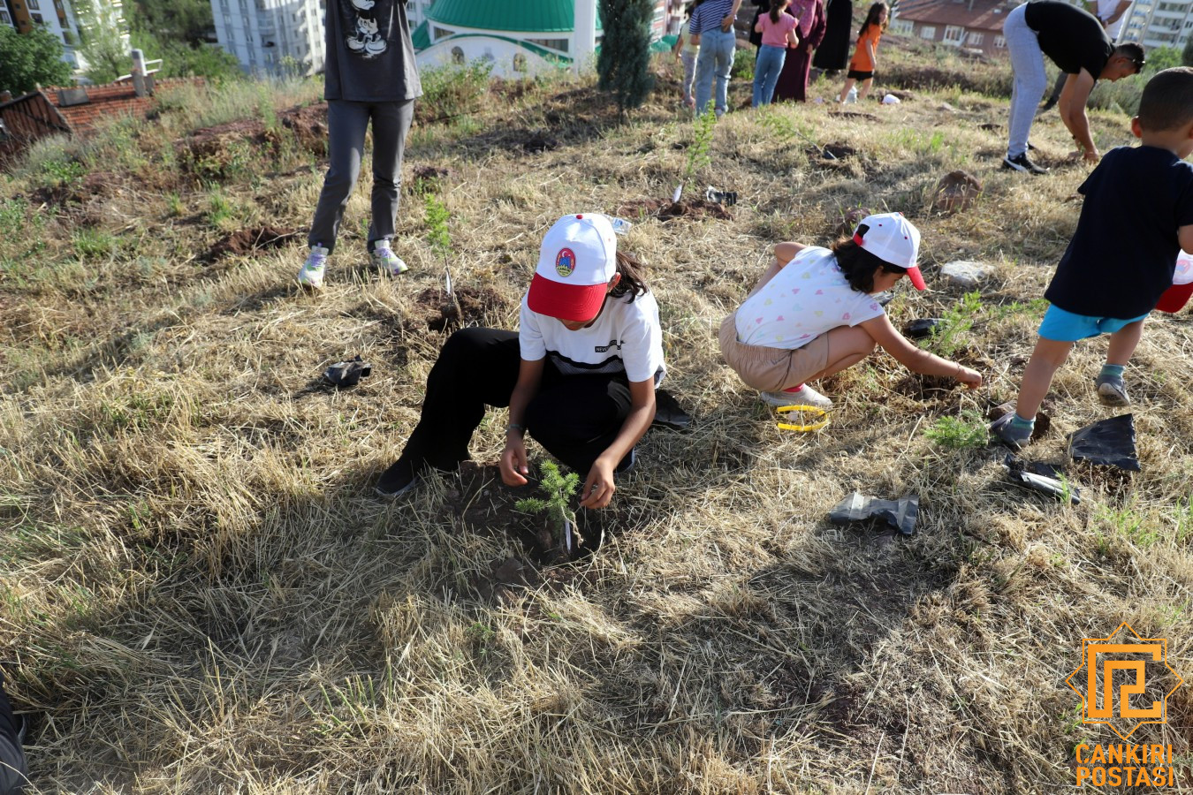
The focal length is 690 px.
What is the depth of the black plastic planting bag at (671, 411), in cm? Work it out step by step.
Endpoints: (665, 389), (665, 427)
True size ≈ 16.3 cm
Size in pixels = 427 − 389 = 38 px
Depth = focal length × true size / size in pixels = 690 × 16.3 / 38 = 296.0 cm
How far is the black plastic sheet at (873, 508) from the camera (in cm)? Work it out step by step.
Endpoints: (830, 510), (916, 515)
True size ≈ 31.0 cm
Size in pixels = √((916 − 830)² + (515 − 510)²) = 86 px
Depth = focal length × true size / size in pixels = 690 × 31.0 / 86 = 248.7 cm
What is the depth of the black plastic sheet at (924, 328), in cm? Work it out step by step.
Endpoints: (902, 331), (940, 324)
True size ≈ 19.7 cm
Size in pixels = √((940 − 902)² + (331 − 324)²) = 39 px
Depth = focal length × true size / size in pixels = 690 × 19.7 / 39 = 348.5 cm
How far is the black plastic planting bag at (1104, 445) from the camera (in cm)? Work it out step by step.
Endpoints: (1069, 442), (1135, 442)
True size ≈ 25.8 cm
Size in pixels = 1135 − 1069 = 66 px
Depth = focal length × true size / size in pixels = 690 × 25.8 / 66 = 269.7 cm
